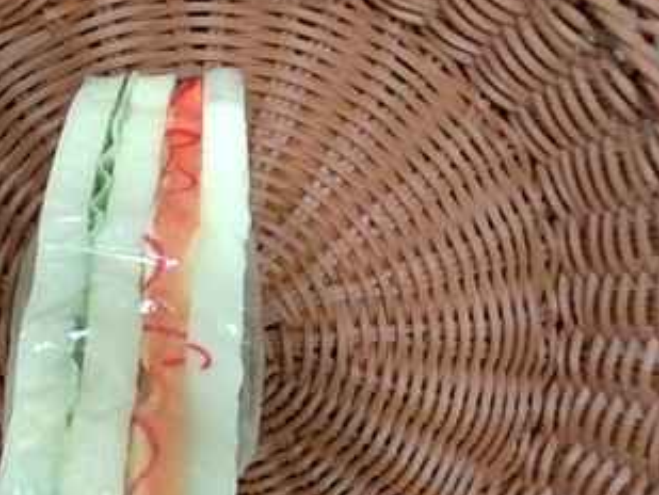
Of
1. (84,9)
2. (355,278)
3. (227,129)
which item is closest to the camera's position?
(227,129)

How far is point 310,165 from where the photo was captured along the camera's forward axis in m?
0.250

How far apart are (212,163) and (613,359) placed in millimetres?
135

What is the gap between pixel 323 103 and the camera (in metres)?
0.248

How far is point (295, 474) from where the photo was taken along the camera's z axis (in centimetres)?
27.0

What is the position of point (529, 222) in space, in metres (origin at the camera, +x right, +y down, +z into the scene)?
(0.060, -0.007, 0.264)

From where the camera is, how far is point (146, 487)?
0.159 m

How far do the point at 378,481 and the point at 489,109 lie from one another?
122 mm

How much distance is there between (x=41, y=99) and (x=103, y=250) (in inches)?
2.93

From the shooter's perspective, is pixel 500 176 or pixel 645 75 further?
pixel 500 176

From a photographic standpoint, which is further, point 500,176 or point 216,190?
point 500,176

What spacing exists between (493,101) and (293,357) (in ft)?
0.324

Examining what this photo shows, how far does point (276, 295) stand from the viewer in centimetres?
25.6

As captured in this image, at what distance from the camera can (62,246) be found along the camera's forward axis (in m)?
0.188

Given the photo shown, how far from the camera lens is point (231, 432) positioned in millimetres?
172

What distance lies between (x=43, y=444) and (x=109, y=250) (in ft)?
0.158

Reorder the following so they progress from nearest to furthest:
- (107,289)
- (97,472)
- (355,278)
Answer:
(97,472) → (107,289) → (355,278)

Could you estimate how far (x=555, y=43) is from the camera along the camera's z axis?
228 millimetres

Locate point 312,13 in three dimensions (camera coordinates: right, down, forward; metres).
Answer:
(-0.006, -0.069, 0.245)

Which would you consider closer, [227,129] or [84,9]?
[227,129]

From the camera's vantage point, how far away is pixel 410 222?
26.0cm

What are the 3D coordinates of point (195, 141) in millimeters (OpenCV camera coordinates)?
(-34, -27, 207)

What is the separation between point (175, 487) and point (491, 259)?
137 mm
